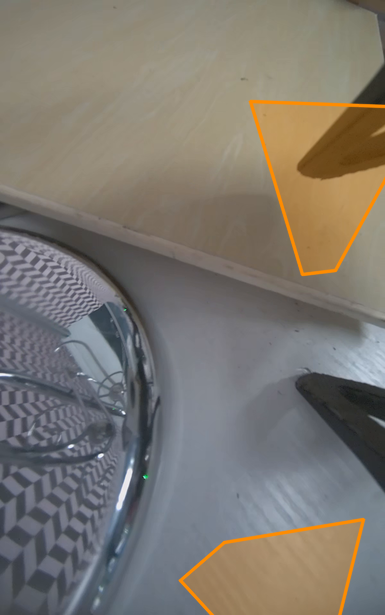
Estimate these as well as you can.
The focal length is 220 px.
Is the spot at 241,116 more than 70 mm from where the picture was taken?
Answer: yes
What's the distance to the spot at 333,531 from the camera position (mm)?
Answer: about 76 mm
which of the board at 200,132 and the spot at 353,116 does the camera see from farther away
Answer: the board at 200,132
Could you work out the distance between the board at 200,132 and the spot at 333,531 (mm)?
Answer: about 206 mm
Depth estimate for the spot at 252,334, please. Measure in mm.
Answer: about 106 mm
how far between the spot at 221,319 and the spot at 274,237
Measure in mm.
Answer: about 50 mm
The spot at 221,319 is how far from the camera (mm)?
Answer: about 109 mm
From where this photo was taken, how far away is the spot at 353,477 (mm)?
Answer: about 82 mm
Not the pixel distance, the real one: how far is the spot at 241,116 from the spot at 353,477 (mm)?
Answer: about 209 mm
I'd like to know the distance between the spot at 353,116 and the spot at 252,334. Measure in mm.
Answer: about 85 mm
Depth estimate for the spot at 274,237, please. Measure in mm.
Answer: about 113 mm
